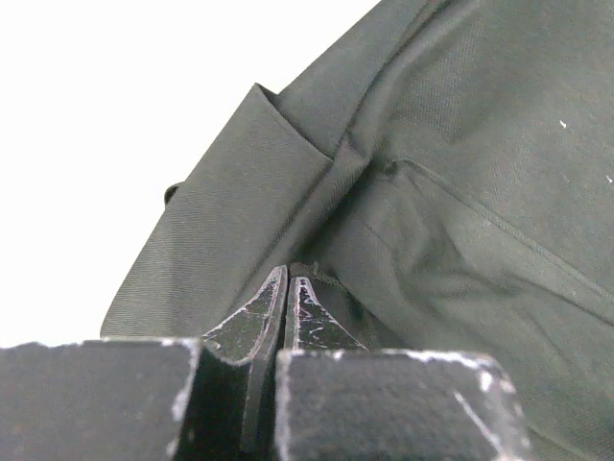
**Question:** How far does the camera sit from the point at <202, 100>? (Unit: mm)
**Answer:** 217

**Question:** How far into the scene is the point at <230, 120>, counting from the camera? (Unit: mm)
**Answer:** 195

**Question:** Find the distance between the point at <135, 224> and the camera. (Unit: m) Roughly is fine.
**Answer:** 0.23

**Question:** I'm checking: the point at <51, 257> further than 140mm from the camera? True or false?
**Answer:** true

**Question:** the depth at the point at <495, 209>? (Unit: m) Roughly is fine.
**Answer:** 0.18

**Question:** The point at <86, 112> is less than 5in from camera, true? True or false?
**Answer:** false

